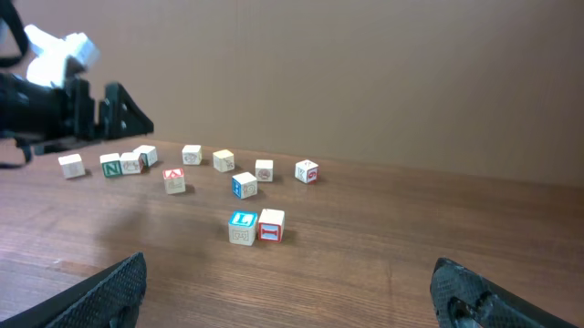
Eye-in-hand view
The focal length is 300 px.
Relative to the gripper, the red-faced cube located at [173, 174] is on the left.
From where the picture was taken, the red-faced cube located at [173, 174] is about 47.9 cm away.
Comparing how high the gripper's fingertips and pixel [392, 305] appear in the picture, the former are higher.
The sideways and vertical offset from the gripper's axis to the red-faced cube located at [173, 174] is 18.9 cm to the left and 14.4 cm down.
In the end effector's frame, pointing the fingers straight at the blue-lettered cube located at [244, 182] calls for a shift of 7.3 cm to the left and 15.0 cm down.
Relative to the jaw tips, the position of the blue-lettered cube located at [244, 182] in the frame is higher.
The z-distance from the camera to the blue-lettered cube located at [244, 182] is 46.6 cm.
